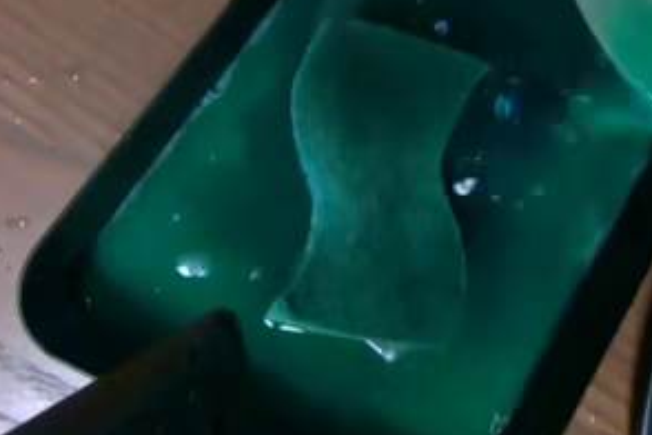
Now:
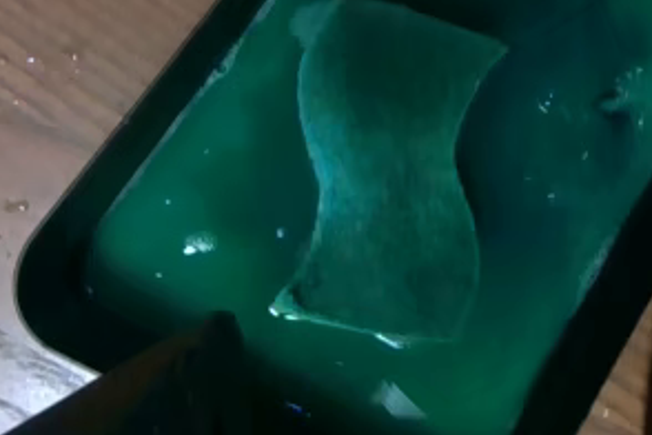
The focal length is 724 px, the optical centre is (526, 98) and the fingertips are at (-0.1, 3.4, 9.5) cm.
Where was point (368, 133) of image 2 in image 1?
[359, 148]
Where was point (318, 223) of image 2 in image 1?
[311, 234]
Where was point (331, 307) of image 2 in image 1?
[324, 313]
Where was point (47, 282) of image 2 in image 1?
[48, 293]
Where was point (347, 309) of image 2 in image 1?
[339, 315]
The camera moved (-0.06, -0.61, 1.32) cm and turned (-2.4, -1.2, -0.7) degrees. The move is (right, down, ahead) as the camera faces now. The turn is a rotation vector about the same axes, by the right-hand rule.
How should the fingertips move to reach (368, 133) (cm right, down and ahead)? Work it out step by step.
Same point in image 1: (359, 148)
Lens distortion: small
Corrected for the turn = (359, 148) rotated by (2.4, 1.2, 0.7) degrees = (375, 116)
Disparity in y = 116 - 133 = -17 px
Pixels from centre = 116 - 98 = 18 px
Depth = (focal length * move down - pixels from centre * move ahead) / disparity = (724 * (-0.61) - 18 * 1.32) / (-17) = (-441.64 - 23.76) / (-17) = -465.4 / (-17) = 27.4 cm
Right of the camera = (x - centre x) * depth / focal length = (368 - 526) * 27.4 / 724 = -6.0 cm
Down from the camera = (y - centre y) * depth / focal length = (133 - 98) * 27.4 / 724 = 1.3 cm
Offset = (right, down, depth) - fingertips = (-6.0, 1.3, 27.4) - (-0.1, 3.4, 9.5) = (-5.9, -2.1, 17.9) cm
Between the fingers? no
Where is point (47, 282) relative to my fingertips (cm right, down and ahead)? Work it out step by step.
Same point in image 1: (48, 293)
Lens distortion: small
Corrected for the turn = (48, 293) rotated by (2.4, 1.2, 0.7) degrees = (72, 253)
Disparity in y = 253 - 282 = -29 px
Pixels from centre = 253 - 98 = 155 px
Depth = (focal length * move down - pixels from centre * move ahead) / disparity = (724 * (-0.61) - 155 * 1.32) / (-29) = (-441.64 - 204.6) / (-29) = -646.24 / (-29) = 22.3 cm
Right of the camera ≈ -15.0 cm
Down from the camera ≈ 5.8 cm
Offset = (right, down, depth) - fingertips = (-15.0, 5.8, 22.3) - (-0.1, 3.4, 9.5) = (-14.9, 2.4, 12.8) cm
Between the fingers? no
